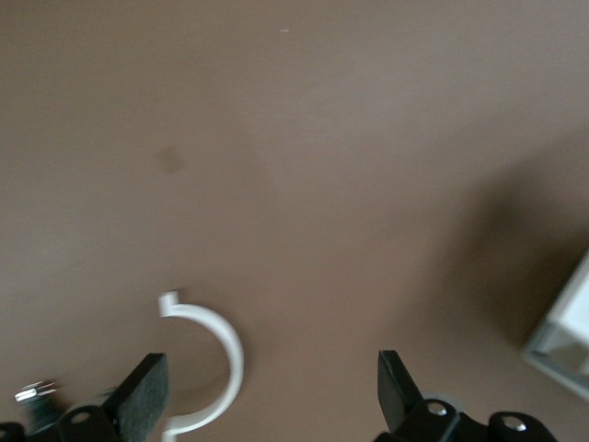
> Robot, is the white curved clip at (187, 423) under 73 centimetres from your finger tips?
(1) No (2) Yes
2
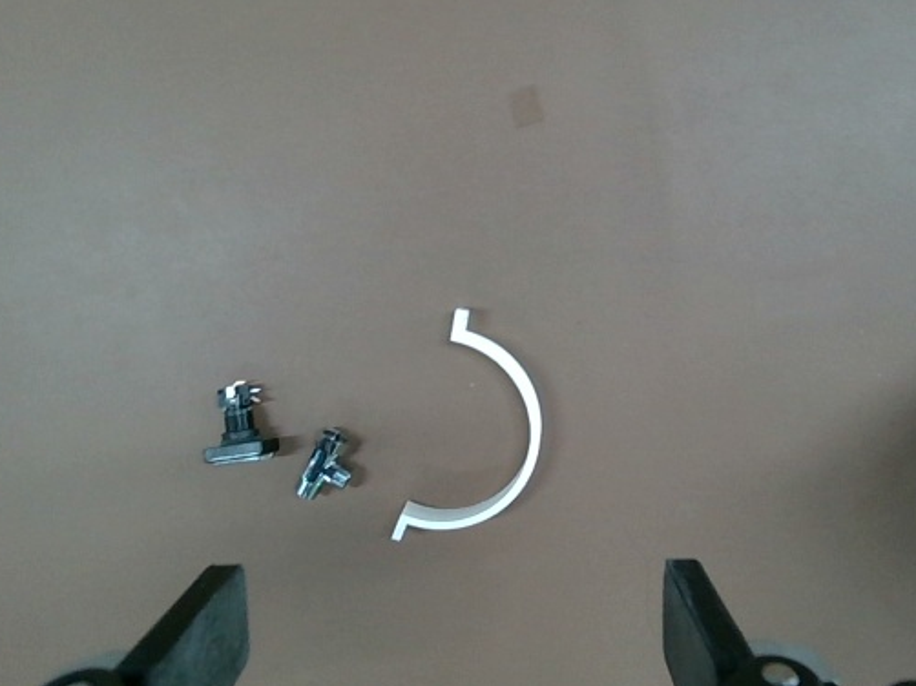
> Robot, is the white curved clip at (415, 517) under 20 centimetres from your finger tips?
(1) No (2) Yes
1
